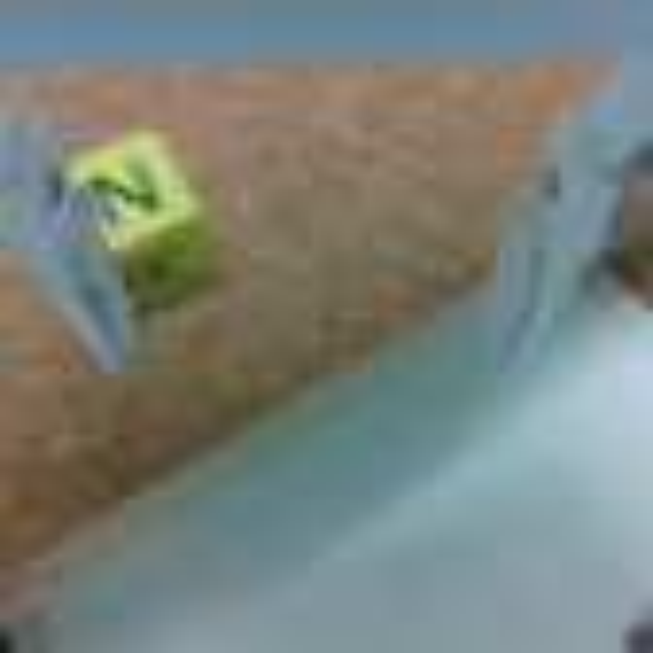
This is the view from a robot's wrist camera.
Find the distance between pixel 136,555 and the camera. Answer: About 13.3 inches
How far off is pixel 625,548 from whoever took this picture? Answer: About 13.1 inches
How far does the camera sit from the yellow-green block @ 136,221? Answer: About 9.6 inches
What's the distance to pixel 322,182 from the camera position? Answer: About 11.2 inches
